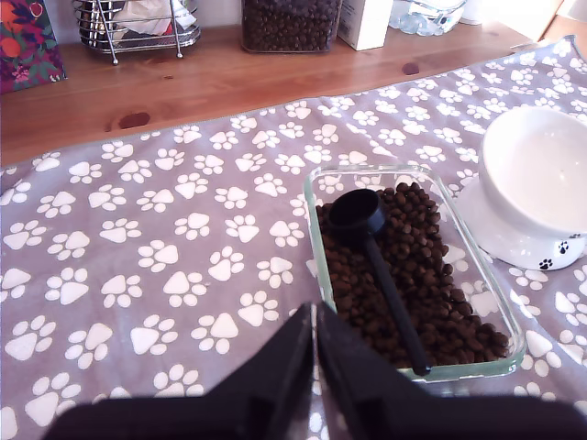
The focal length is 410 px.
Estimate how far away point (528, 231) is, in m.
0.355
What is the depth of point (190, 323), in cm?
30.9
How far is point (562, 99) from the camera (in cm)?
60.3
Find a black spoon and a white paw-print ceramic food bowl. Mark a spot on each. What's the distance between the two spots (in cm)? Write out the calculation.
Black spoon: at (355, 215), depth ~ 34.4 cm
White paw-print ceramic food bowl: at (523, 210), depth ~ 34.0 cm
Difference in the image plane ~ 13.6 cm
Depth difference = 34.4 - 34.0 = 0.4 cm
Distance = sqrt(difference in the image plane**2 + depth difference**2) = sqrt(13.6**2 + 0.4**2) = 13.6 cm
